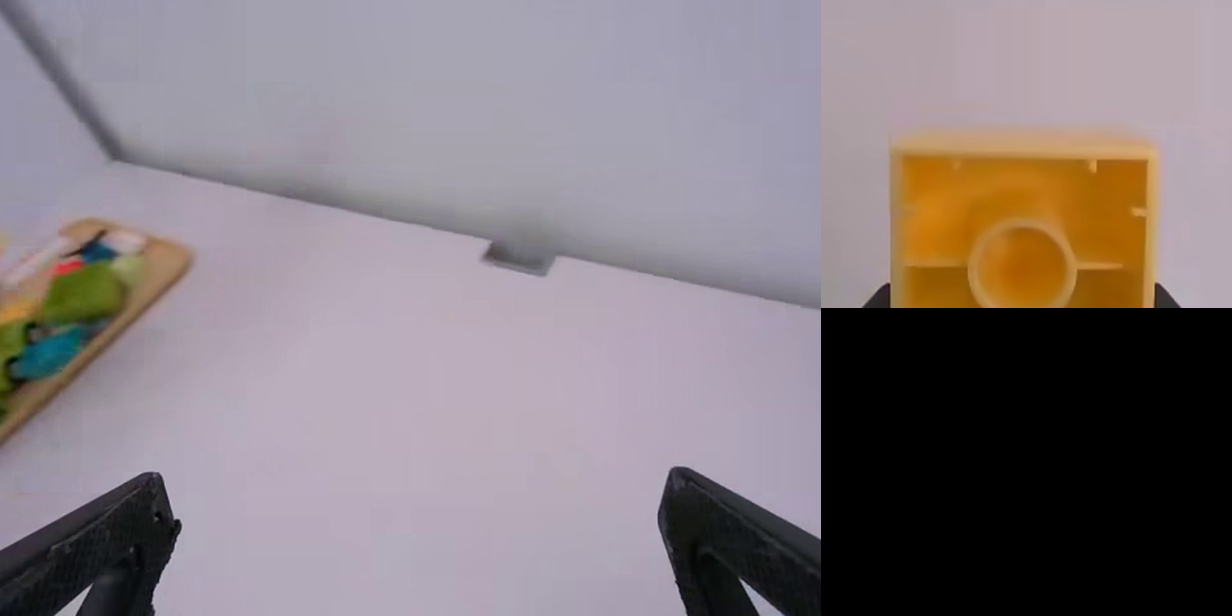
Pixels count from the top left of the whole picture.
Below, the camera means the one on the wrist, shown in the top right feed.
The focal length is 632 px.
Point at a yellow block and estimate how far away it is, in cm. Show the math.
Pixel: (1023, 303)
Edges: (892, 302), (1152, 302)
Apparent size = 1152 - 892 = 260 px
True size ≈ 3.2 cm
Distance = focal length · true size / apparent size = 632 · 3.2 / 260 = 7.8 cm
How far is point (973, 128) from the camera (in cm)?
28.4
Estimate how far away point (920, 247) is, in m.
0.079
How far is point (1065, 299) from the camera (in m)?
0.077
